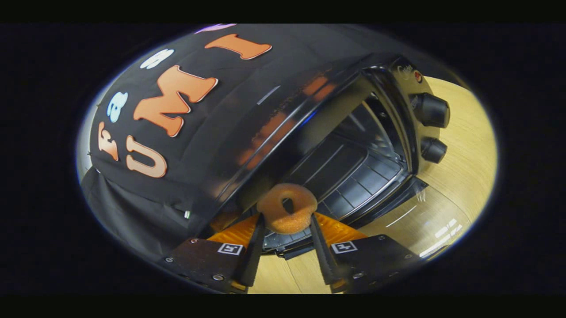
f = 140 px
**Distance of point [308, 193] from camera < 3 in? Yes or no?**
no

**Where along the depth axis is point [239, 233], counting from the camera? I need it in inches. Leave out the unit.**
3.7

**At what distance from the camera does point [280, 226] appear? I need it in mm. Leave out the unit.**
125

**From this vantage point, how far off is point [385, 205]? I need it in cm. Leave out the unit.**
15.4

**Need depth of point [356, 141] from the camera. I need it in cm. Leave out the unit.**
19.1

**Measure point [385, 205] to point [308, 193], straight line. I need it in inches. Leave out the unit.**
4.5

